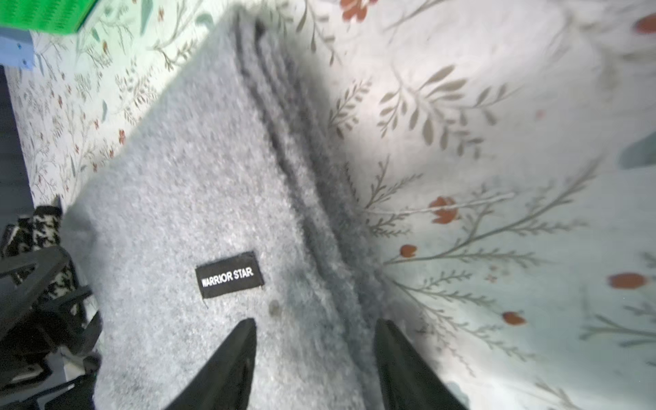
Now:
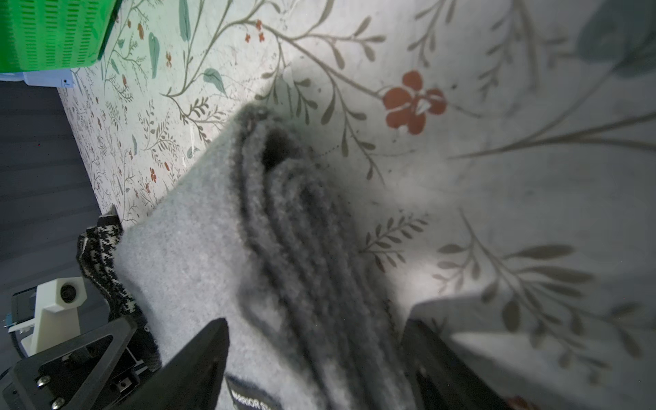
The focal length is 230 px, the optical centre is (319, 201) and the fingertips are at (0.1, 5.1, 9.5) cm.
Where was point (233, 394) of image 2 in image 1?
[203, 281]
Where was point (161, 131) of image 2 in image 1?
[141, 85]
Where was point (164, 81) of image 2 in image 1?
[153, 36]
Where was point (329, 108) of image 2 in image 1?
[302, 19]
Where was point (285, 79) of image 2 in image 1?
[269, 6]
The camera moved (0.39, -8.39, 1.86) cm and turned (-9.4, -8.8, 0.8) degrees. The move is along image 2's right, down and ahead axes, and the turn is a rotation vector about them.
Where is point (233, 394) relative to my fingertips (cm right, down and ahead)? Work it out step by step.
In image 1: (203, 281)
Lens distortion: small
Without the rotation = (203, 281) rotated by (9.4, 8.8, -0.8) degrees = (249, 238)
Disparity in y = 238 − 394 = -156 px
Pixels from centre = 238 − 201 = 37 px
Depth = (focal length × move down − pixels from centre × move ahead) ÷ disparity = (230 × (-8.39) − 37 × 1.86) ÷ (-156) = (-1929.7 − 68.82) ÷ (-156) = -1998.52 ÷ (-156) = 12.8 cm
Right of the camera ≈ -4.8 cm
Down from the camera ≈ 10.0 cm
From the fingertips = (right, down, depth) − fingertips = (-4.8, 10.0, 12.8) − (0.1, 5.1, 9.5) = (-4.9, 4.9, 3.3) cm
Between the fingers? no
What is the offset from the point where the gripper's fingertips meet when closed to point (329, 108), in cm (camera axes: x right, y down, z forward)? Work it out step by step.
In image 1: (302, 19)
Lens distortion: small, but non-square pixels can throw off triangulation
Depth ≈ 9.9 cm
Right of the camera ≈ 0.5 cm
Down from the camera ≈ -3.8 cm
From the fingertips = (right, down, depth) − fingertips = (0.5, -3.8, 9.9) − (0.1, 5.1, 9.5) = (0.4, -8.9, 0.4) cm
Between the fingers? no
